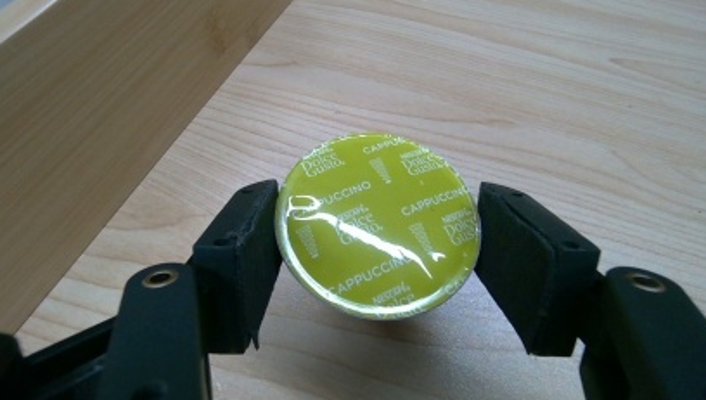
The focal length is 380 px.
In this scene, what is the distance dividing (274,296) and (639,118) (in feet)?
0.60

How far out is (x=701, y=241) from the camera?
0.15m

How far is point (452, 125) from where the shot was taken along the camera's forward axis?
0.581ft

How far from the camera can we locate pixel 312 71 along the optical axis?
19.7 centimetres

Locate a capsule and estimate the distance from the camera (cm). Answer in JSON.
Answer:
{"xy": [378, 224], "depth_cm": 8.3}

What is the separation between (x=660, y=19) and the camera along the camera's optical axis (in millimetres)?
211

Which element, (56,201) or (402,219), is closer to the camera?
(402,219)

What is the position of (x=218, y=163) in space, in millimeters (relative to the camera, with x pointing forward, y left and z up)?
(169, 61, 17)

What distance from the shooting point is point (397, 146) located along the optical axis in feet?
0.31

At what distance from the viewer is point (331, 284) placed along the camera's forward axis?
7.8cm

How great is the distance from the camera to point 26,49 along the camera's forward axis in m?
0.11

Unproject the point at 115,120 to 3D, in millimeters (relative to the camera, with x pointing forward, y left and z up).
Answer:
(142, 92, 31)

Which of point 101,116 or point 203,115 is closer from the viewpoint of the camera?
point 101,116

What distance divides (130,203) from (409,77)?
0.14 meters

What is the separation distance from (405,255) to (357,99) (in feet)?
0.40

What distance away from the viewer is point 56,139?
0.12 meters

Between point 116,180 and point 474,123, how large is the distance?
15.9cm

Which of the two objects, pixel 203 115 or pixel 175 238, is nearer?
pixel 175 238
